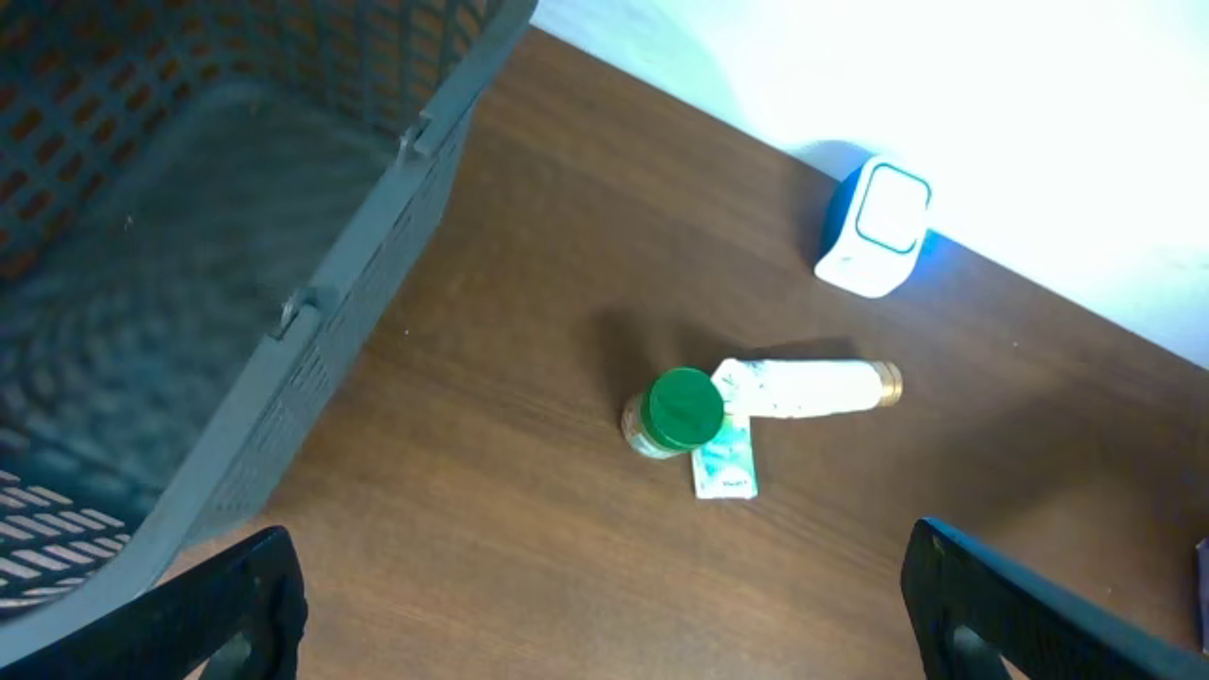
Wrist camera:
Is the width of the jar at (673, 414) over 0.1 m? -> no
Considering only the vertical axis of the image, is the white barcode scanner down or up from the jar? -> up
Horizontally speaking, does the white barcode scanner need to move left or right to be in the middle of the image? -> left
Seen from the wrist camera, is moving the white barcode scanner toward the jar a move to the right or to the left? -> left
